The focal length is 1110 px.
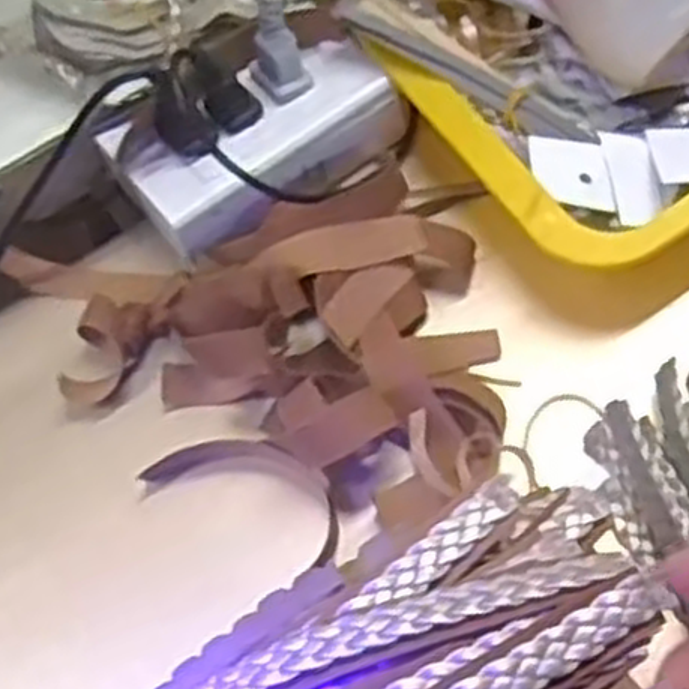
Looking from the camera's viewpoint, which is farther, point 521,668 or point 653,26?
point 653,26

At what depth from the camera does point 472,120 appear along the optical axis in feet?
1.595

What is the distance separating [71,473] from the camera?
0.487m

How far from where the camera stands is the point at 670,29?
491 mm

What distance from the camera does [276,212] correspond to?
0.504 m

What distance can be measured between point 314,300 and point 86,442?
115mm

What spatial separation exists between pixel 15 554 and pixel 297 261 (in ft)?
0.551

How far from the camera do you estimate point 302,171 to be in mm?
510

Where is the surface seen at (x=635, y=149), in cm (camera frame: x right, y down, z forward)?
(13.0, -8.8, 49.5)

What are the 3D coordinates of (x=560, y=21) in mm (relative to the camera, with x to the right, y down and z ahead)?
(99, -147, 512)

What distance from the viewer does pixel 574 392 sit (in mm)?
463

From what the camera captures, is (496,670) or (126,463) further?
(126,463)

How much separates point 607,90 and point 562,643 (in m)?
0.311

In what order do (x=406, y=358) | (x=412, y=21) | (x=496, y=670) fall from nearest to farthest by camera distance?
(x=496, y=670), (x=406, y=358), (x=412, y=21)

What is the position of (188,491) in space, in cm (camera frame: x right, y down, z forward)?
(-6.5, 6.2, 47.5)

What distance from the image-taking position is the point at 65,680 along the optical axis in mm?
443

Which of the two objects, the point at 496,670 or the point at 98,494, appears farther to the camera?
the point at 98,494

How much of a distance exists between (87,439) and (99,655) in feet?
0.309

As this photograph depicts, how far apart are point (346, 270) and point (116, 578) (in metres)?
0.160

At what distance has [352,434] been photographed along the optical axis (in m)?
0.438

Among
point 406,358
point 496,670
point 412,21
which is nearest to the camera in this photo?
point 496,670

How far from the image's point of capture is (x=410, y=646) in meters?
0.297

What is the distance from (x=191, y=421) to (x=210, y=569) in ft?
0.216
